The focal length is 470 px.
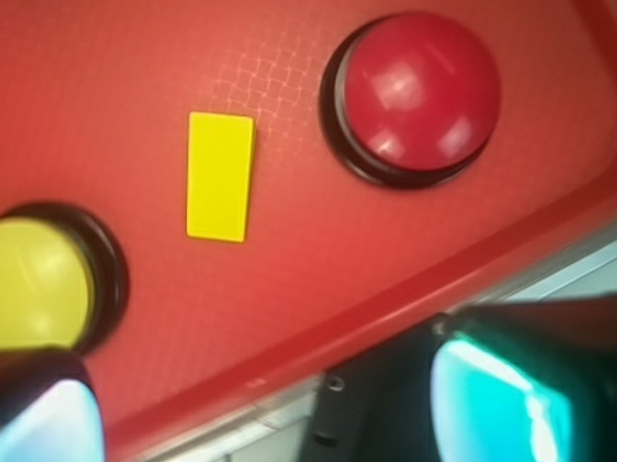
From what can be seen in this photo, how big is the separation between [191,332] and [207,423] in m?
0.05

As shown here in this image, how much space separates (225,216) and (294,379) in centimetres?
8.9

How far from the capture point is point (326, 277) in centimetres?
24.5

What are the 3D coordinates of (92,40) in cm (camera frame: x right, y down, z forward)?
(-11.7, -10.4, 23.6)

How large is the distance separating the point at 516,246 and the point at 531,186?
3.5cm

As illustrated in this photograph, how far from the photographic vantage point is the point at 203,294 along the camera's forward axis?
0.800 feet

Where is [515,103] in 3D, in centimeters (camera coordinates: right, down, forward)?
(10.8, -6.6, 24.4)

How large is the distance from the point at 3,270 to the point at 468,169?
0.772 feet

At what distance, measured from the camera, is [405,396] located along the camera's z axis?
225 millimetres

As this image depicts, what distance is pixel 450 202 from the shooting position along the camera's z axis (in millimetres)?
245

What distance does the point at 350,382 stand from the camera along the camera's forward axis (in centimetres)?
23.1

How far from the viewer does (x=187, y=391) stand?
0.801 ft

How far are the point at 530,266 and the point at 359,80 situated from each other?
130 mm

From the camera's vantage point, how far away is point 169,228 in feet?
0.79

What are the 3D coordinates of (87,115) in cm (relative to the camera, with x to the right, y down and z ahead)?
(-11.9, -6.2, 23.8)

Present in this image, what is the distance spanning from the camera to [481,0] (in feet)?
0.79

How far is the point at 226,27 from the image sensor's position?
0.24m

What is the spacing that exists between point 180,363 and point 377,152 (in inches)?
5.88
